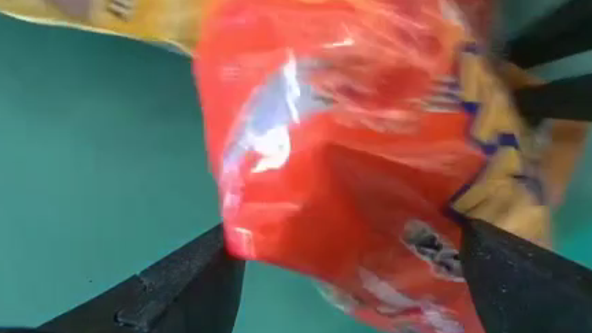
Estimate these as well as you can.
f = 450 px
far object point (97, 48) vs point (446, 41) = Point (97, 48)
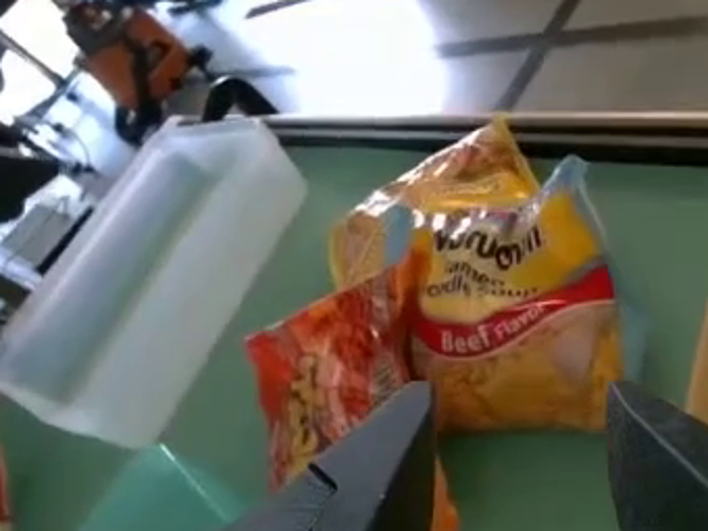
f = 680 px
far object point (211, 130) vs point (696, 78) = Point (696, 78)
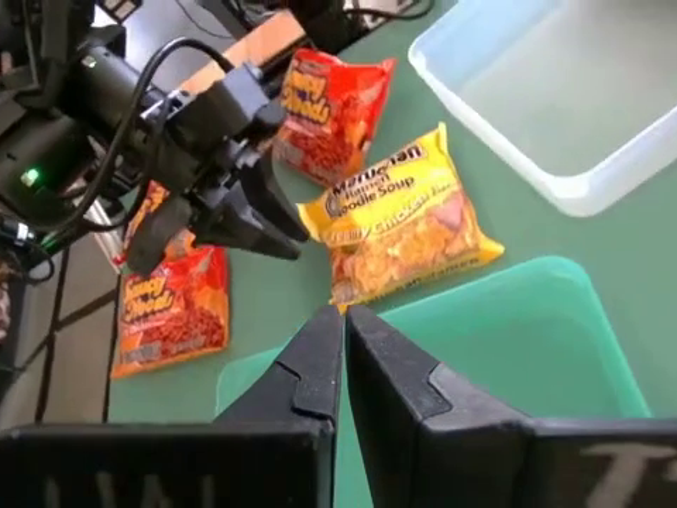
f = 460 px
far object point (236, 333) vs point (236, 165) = Point (236, 333)
